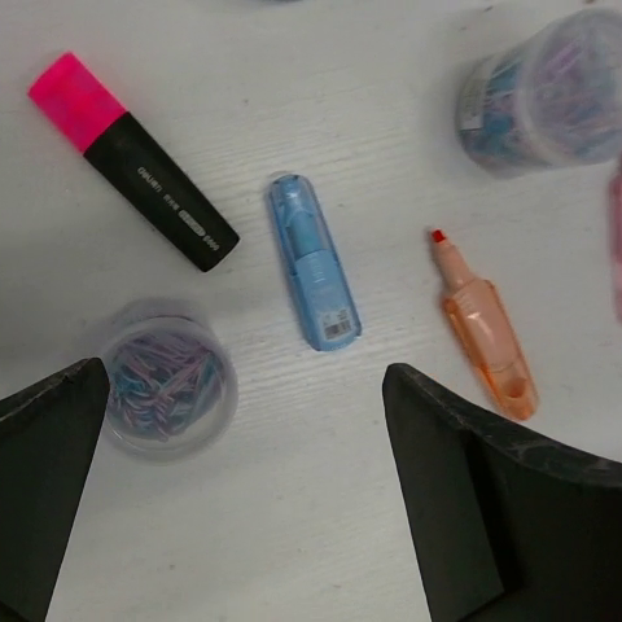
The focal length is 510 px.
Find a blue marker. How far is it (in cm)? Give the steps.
Position in the image: (329, 318)
Edges: (282, 177), (339, 348)
Span in the image = sqrt((339 - 282)^2 + (348 - 177)^2) = 180 px
Real span: about 8.5 cm
Distance from the camera = focal length * real span / span in the image = 510 * 8.5 / 180 = 24.1 cm
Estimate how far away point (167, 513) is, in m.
0.262
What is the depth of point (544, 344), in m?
0.281
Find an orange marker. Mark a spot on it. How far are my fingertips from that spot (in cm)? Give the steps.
Where the fingertips would meet: pixel (242, 373), depth: about 14.9 cm
Orange marker: pixel (473, 307), depth: about 25.7 cm
Ahead = object depth - fingertip depth = 25.7 - 14.9 = 10.8 cm
Right of the fingertips: about 11.3 cm
Down from the fingertips: about -2.1 cm
Straight-line distance = sqrt(ahead^2 + right^2 + down^2) = sqrt(10.8^2 + 11.3^2 + (-2.1)^2) = 15.8 cm
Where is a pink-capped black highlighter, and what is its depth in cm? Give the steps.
Position in the image: (77, 103)
Edges: (45, 71), (224, 256)
Span in the image = sqrt((224 - 45)^2 + (256 - 71)^2) = 257 px
Real span: about 10.5 cm
Distance from the camera = focal length * real span / span in the image = 510 * 10.5 / 257 = 20.8 cm
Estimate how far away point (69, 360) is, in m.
0.240
